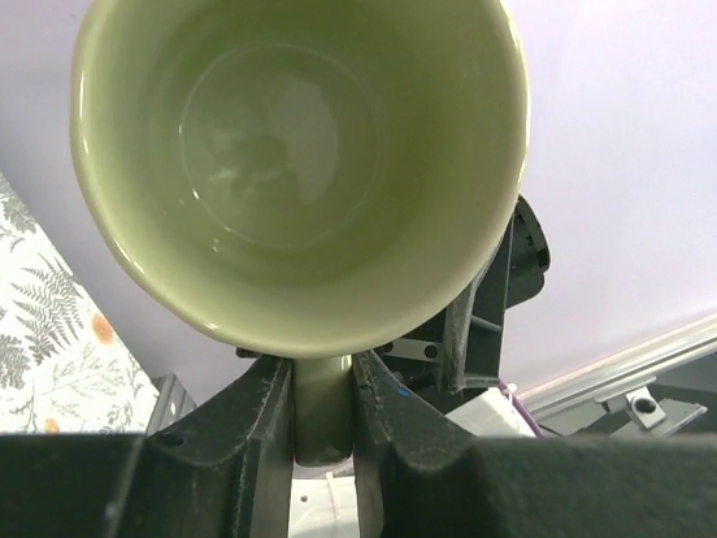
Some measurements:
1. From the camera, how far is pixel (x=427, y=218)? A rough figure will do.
About 0.13 metres from the camera.
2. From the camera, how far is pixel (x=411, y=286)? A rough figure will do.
About 0.12 metres from the camera.
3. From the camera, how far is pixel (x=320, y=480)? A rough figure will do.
About 0.49 metres from the camera.
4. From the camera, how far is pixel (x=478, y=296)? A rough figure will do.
About 0.22 metres from the camera.
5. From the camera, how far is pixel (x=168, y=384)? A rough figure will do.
About 0.70 metres from the camera.
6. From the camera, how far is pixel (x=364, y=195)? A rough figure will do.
About 0.16 metres from the camera.
